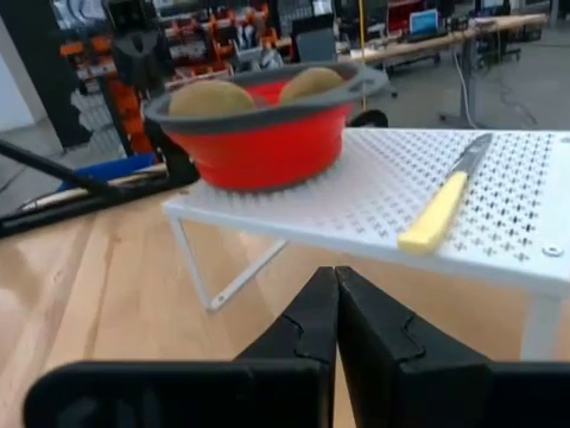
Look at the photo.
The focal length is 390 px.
If I'm looking through this camera, how far away is the spot at (2,178)?
[A] 633 cm
[B] 417 cm
[C] 275 cm
[B] 417 cm
The spot at (499,301) and the spot at (80,275): how much farther off is the second one?
[A] 13 cm
[B] 19 cm
[C] 9 cm
[B] 19 cm
Next: the yellow-handled knife located at (443,197) or the spot at (314,42), which is closer to the camera?
[A] the spot at (314,42)
[B] the yellow-handled knife located at (443,197)
[B] the yellow-handled knife located at (443,197)
Camera distance of the spot at (189,181)?
[A] 78 cm
[B] 152 cm
[A] 78 cm
Find which of the spot at (456,271) and the spot at (335,325) lies farther from the camera.
[A] the spot at (335,325)
[B] the spot at (456,271)
[B] the spot at (456,271)
Let me check the distance from the yellow-handled knife located at (443,197) to the spot at (2,178).
[A] 502 cm
[B] 256 cm
[A] 502 cm
